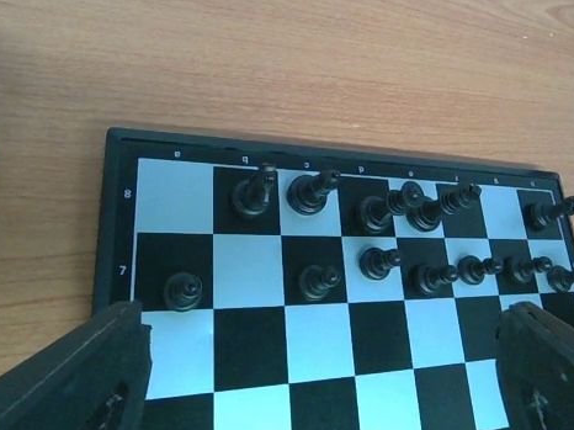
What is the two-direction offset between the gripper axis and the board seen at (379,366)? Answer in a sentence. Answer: The alignment correction needed for the board seen at (379,366) in the gripper's own frame is 0.026 metres right and 0.108 metres down.
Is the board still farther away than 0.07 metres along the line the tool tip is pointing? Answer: yes
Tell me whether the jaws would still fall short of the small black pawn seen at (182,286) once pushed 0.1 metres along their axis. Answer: no
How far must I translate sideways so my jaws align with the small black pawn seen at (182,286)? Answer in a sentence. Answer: The lateral move that lines the hand up with the small black pawn seen at (182,286) is 0.053 metres left.
